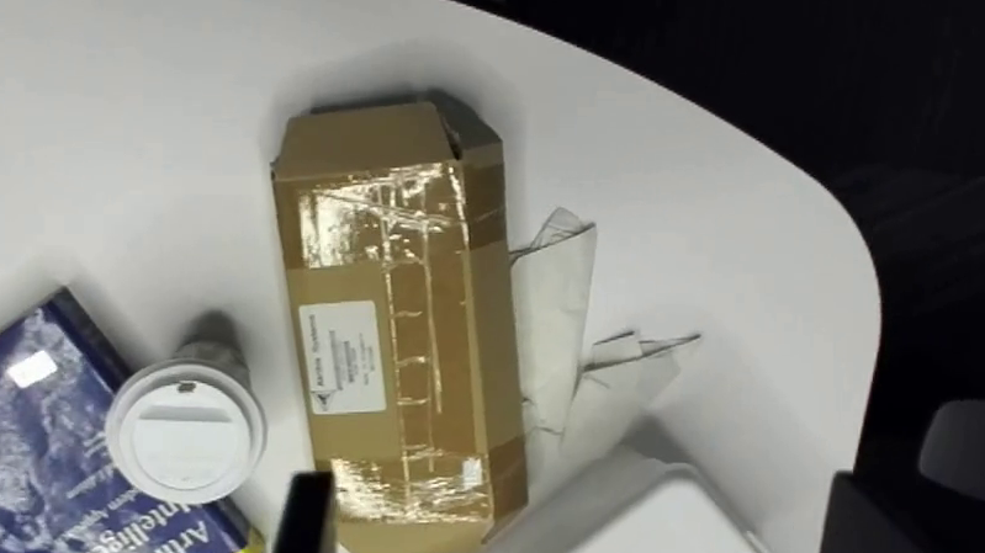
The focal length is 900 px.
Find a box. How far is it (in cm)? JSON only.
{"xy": [385, 171], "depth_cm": 54.7}
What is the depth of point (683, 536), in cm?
56.4
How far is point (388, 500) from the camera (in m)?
0.624
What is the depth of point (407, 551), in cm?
63.8
